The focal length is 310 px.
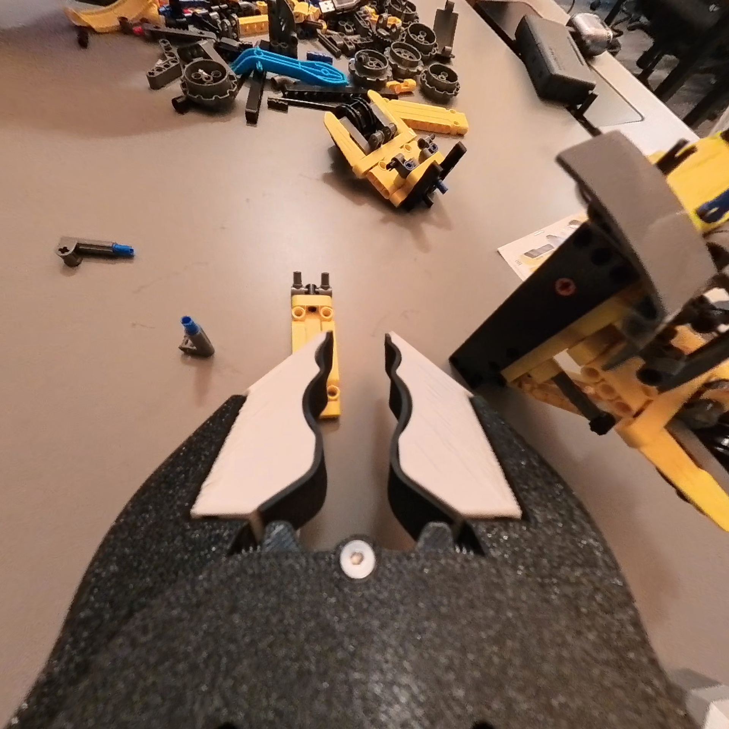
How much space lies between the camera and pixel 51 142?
0.634 feet

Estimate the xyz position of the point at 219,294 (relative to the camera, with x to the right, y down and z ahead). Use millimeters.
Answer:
(-84, -41, 177)

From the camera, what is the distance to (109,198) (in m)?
0.186

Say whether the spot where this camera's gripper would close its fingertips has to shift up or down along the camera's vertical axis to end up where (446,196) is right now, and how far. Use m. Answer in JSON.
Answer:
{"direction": "up", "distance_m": 0.122}

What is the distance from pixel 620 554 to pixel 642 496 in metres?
0.039

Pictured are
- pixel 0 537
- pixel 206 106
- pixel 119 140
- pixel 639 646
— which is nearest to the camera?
pixel 639 646

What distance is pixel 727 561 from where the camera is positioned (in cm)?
17.4

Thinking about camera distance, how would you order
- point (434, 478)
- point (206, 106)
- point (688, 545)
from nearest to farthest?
point (434, 478)
point (688, 545)
point (206, 106)

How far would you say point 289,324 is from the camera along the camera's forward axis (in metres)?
0.179

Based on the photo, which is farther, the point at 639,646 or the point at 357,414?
the point at 357,414

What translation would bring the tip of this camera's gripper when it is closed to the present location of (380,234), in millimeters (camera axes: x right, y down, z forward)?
(12, -79, 67)

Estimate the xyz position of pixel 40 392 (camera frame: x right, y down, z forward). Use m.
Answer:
(-0.150, 0.013, 0.141)

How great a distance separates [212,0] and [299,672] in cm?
45.1

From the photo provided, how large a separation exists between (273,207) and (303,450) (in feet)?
0.627

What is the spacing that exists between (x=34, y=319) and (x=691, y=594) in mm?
369

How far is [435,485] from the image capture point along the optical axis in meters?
0.069

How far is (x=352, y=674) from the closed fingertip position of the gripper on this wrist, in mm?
125

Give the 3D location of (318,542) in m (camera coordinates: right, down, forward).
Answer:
(-0.021, 0.082, 0.140)

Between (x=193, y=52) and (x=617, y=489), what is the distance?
0.426m

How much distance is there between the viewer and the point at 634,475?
18.4 centimetres

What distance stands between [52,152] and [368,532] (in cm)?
29.3

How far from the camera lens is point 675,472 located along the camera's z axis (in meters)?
0.106

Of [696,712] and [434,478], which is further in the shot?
[696,712]

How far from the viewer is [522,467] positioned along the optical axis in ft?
0.239

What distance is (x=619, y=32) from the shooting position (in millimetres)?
2418

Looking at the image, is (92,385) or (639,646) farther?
(92,385)

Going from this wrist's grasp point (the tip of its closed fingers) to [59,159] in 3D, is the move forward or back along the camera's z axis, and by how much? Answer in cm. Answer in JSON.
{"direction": "forward", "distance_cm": 3.7}
